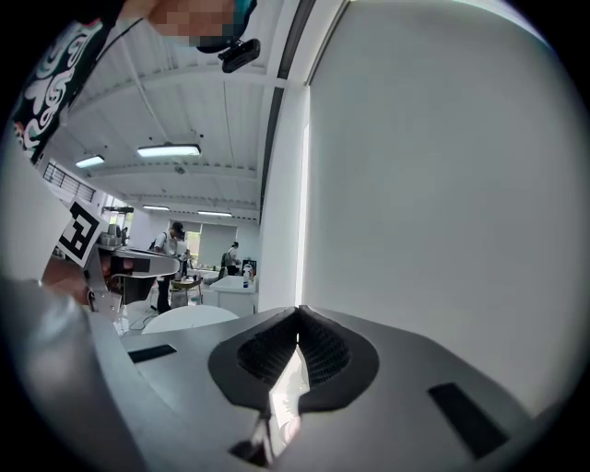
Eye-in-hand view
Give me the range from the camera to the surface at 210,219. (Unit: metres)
4.15 m.
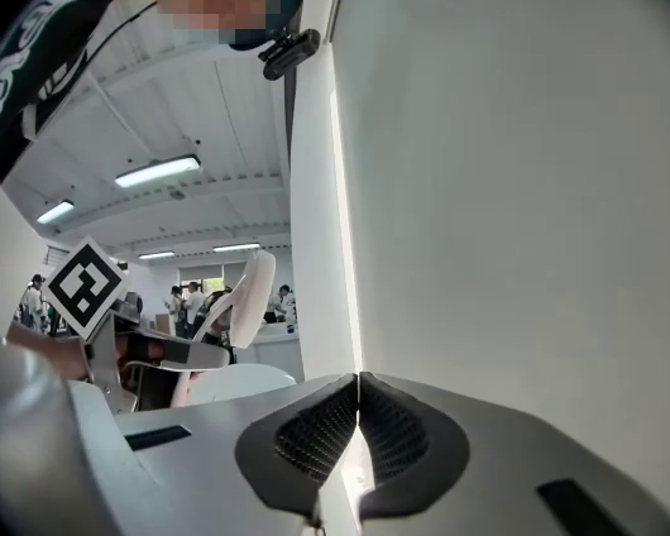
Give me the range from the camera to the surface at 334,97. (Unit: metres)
0.69 m.
